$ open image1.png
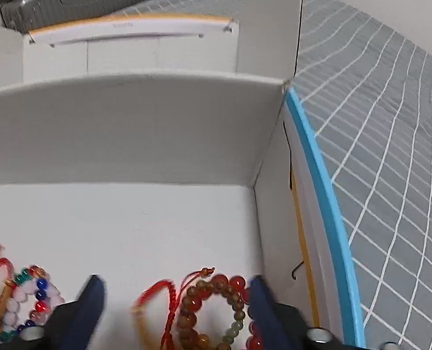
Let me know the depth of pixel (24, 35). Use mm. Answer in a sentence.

It's roughly 317 millimetres from the lens.

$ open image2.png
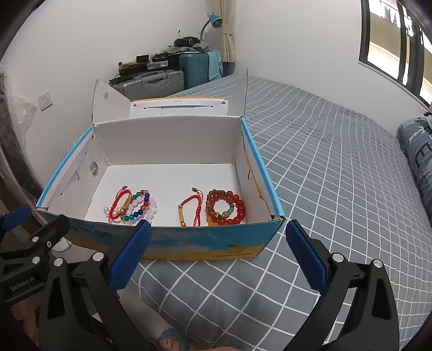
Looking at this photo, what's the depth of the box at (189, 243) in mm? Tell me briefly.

170 millimetres.

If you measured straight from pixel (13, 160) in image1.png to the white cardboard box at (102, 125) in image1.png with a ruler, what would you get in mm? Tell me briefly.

Around 108 millimetres, point to point.

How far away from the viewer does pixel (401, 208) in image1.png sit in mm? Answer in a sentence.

Pixel (401, 208) in image1.png sits about 284 millimetres away.

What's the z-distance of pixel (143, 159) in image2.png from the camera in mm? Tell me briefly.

Roughly 358 millimetres from the viewpoint.

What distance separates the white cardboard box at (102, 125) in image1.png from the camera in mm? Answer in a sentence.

The white cardboard box at (102, 125) in image1.png sits about 194 millimetres away.

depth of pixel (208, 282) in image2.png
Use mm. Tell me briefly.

196 millimetres, roughly.

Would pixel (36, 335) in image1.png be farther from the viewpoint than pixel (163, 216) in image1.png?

no

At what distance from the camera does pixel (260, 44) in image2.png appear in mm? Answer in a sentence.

It's 946 millimetres away.

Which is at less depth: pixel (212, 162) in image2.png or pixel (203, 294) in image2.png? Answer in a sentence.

Pixel (203, 294) in image2.png is closest.

